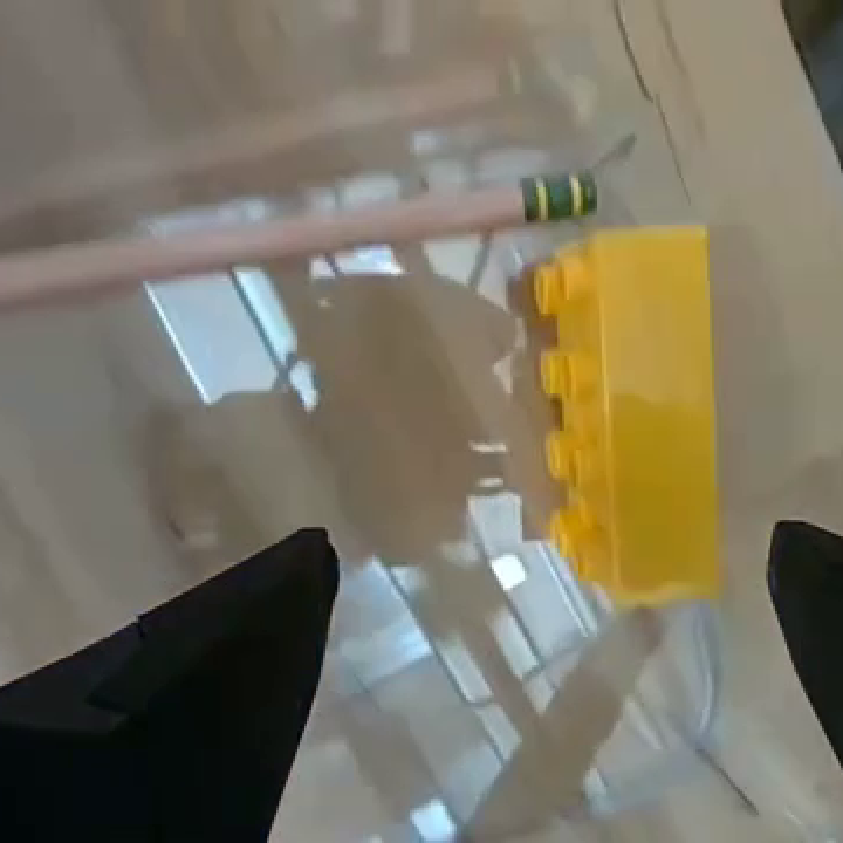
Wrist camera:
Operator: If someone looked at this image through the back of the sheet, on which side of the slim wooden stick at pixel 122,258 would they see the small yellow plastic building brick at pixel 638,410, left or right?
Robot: left
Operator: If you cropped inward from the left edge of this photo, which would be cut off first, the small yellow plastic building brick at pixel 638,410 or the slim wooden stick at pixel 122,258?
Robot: the slim wooden stick
